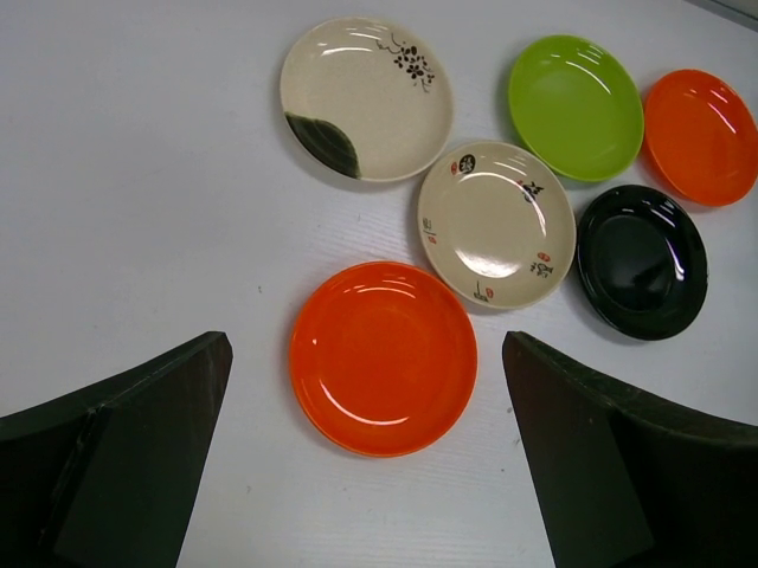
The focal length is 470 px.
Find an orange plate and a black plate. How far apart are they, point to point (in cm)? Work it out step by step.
Orange plate: pixel (383, 348), depth ≈ 36.8 cm
Black plate: pixel (641, 251), depth ≈ 44.7 cm
Difference across the image ≈ 26.5 cm
Depth difference = 44.7 - 36.8 = 7.9 cm
Total distance = √(difference across the image² + depth difference²) = √(26.5² + 7.9²) = 27.7 cm
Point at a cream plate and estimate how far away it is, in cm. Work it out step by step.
Location: (367, 95)
Opposite edges: (281, 82), (452, 116)
Size in pixels = √((452 - 281)² + (116 - 82)²) = 174 px
Actual size ≈ 15.0 cm
Depth = focal length × actual size / size in pixels = 470 × 15.0 / 174 = 40.5 cm
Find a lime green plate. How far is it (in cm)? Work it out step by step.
Location: (575, 103)
Opposite edges: (522, 53), (630, 162)
Size in pixels = √((630 - 522)² + (162 - 53)²) = 153 px
Actual size ≈ 14.9 cm
Depth = focal length × actual size / size in pixels = 470 × 14.9 / 153 = 45.8 cm
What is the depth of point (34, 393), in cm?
31.0
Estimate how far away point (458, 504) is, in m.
0.369
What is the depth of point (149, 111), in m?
0.357
